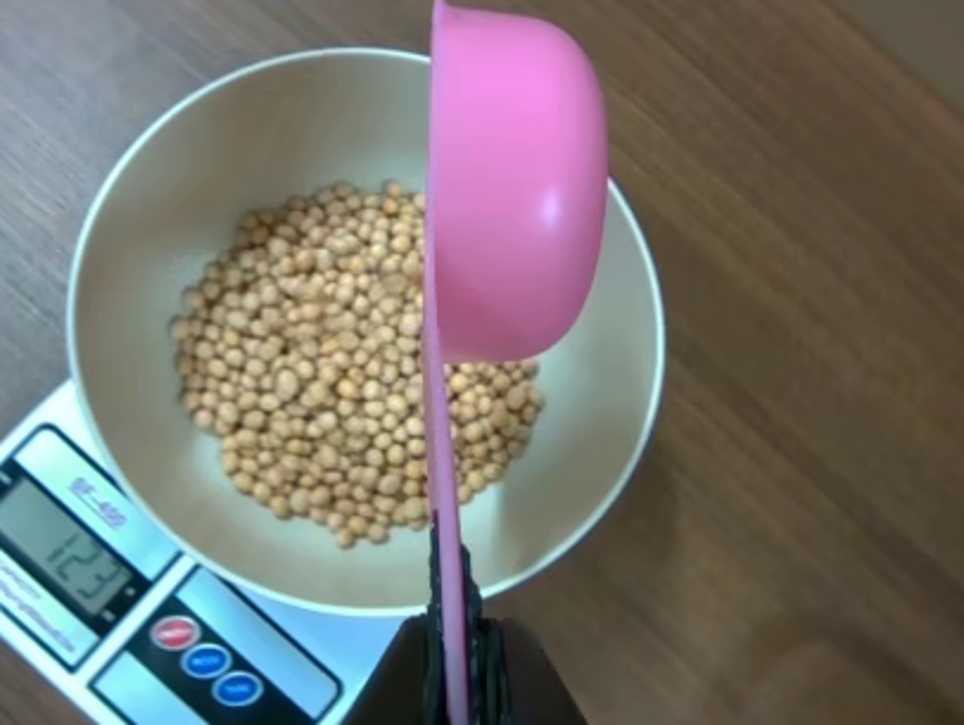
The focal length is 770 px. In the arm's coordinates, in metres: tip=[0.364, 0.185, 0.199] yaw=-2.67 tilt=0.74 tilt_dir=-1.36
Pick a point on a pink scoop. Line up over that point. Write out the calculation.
Pink scoop: at (518, 120)
Where the gripper would land: (465, 655)
Gap right in the image: about 0.007 m
Gap up in the image: about 0.075 m
Image right, in the arm's axes = (cos(yaw), sin(yaw)) = (cos(-2.67), sin(-2.67)) = (-0.891, -0.454)
Image up, in the arm's axes = (-sin(yaw), cos(yaw)) = (0.454, -0.891)
Move = gap right * image right + gap up * image up = 0.007 * (-0.891, -0.454) + 0.075 * (0.454, -0.891) = (0.028, -0.070) m
New position = tip + move = (0.364, 0.185) + (0.028, -0.070) = (0.392, 0.115) m
Length of the move = sqrt(0.028^2 + (-0.070)^2) = 0.075 m
Lined up to begin with (within 0.02 m)? 0.075 >= 0.02, so no
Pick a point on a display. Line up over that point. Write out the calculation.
Display: at (81, 566)
Where the gripper would land: (465, 655)
Gap right in the image: about -0.092 m
Gap up in the image: about 0.016 m
Image right, in the arm's axes = (cos(yaw), sin(yaw)) = (cos(-2.67), sin(-2.67)) = (-0.891, -0.454)
Image up, in the arm's axes = (-sin(yaw), cos(yaw)) = (0.454, -0.891)
Move = gap right * image right + gap up * image up = -0.092 * (-0.891, -0.454) + 0.016 * (0.454, -0.891) = (0.089, 0.028) m
New position = tip + move = (0.364, 0.185) + (0.089, 0.028) = (0.453, 0.213) m
Length of the move = sqrt(0.089^2 + 0.028^2) = 0.093 m
Lined up to begin with (within 0.02 m)? 0.093 >= 0.02, so no
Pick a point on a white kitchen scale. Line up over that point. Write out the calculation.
White kitchen scale: at (219, 673)
Where the gripper would land: (465, 655)
Gap right in the image: about -0.043 m
Gap up in the image: about -0.018 m
Image right, in the arm's axes = (cos(yaw), sin(yaw)) = (cos(-2.67), sin(-2.67)) = (-0.891, -0.454)
Image up, in the arm's axes = (-sin(yaw), cos(yaw)) = (0.454, -0.891)
Move = gap right * image right + gap up * image up = -0.043 * (-0.891, -0.454) + (-0.018) * (0.454, -0.891) = (0.030, 0.036) m
New position = tip + move = (0.364, 0.185) + (0.030, 0.036) = (0.394, 0.221) m
Length of the move = sqrt(0.030^2 + 0.036^2) = 0.047 m
Lined up to begin with (within 0.02 m)? 0.047 >= 0.02, so no
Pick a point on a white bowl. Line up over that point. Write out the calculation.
White bowl: at (309, 122)
Where the gripper would land: (465, 655)
Gap right in the image: about -0.025 m
Gap up in the image: about 0.159 m
Image right, in the arm's axes = (cos(yaw), sin(yaw)) = (cos(-2.67), sin(-2.67)) = (-0.891, -0.454)
Image up, in the arm's axes = (-sin(yaw), cos(yaw)) = (0.454, -0.891)
Move = gap right * image right + gap up * image up = -0.025 * (-0.891, -0.454) + 0.159 * (0.454, -0.891) = (0.094, -0.130) m
New position = tip + move = (0.364, 0.185) + (0.094, -0.130) = (0.458, 0.055) m
Length of the move = sqrt(0.094^2 + (-0.130)^2) = 0.160 m
Lined up to begin with (within 0.02 m)? 0.160 >= 0.02, so no
